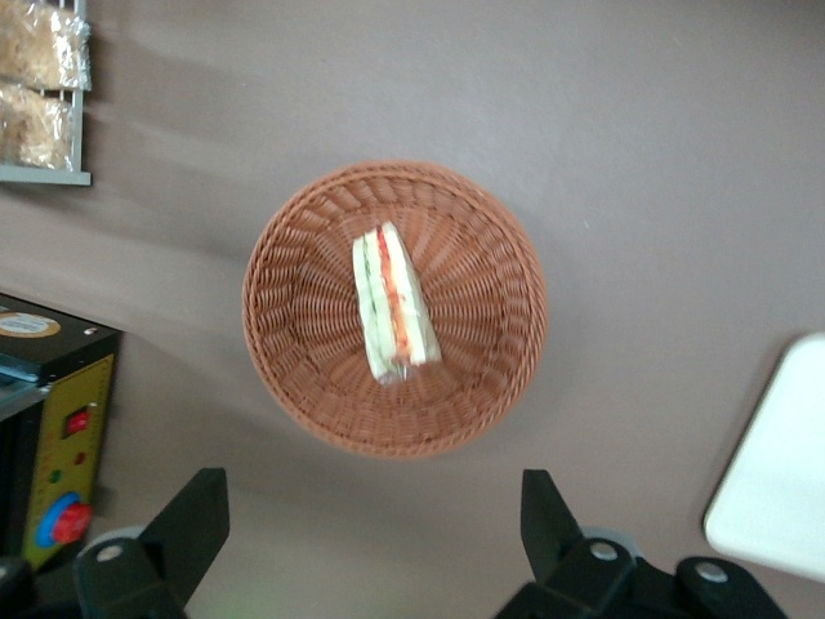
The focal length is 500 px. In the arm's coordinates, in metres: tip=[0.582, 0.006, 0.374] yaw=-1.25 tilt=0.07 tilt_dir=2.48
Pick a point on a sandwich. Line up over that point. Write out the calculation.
Sandwich: at (393, 308)
Spot straight below the gripper: (418, 313)
Gap right in the image ≈ -0.021 m
Gap up in the image ≈ 0.003 m
Image right, in the arm's axes = (cos(yaw), sin(yaw)) = (cos(-1.25), sin(-1.25)) = (0.315, -0.949)
Image up, in the arm's axes = (-sin(yaw), cos(yaw)) = (0.949, 0.315)
Move = gap right * image right + gap up * image up = -0.021 * (0.315, -0.949) + 0.003 * (0.949, 0.315) = (-0.004, 0.021) m
New position = tip + move = (0.582, 0.006) + (-0.004, 0.021) = (0.578, 0.027) m
Distance to move = sqrt((-0.004)^2 + 0.021^2) = 0.021 m
Lined up to begin with (within 0.02 m)? 0.021 >= 0.02, so no
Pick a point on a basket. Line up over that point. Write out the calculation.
Basket: at (311, 388)
Spot straight below the gripper: (418, 313)
Gap right in the image ≈ -0.118 m
Gap up in the image ≈ -0.097 m
Image right, in the arm's axes = (cos(yaw), sin(yaw)) = (cos(-1.25), sin(-1.25)) = (0.315, -0.949)
Image up, in the arm's axes = (-sin(yaw), cos(yaw)) = (0.949, 0.315)
Move = gap right * image right + gap up * image up = -0.118 * (0.315, -0.949) + (-0.097) * (0.949, 0.315) = (-0.129, 0.081) m
New position = tip + move = (0.582, 0.006) + (-0.129, 0.081) = (0.453, 0.087) m
Distance to move = sqrt((-0.129)^2 + 0.081^2) = 0.152 m
Lined up to begin with (within 0.02 m)? 0.152 >= 0.02, so no
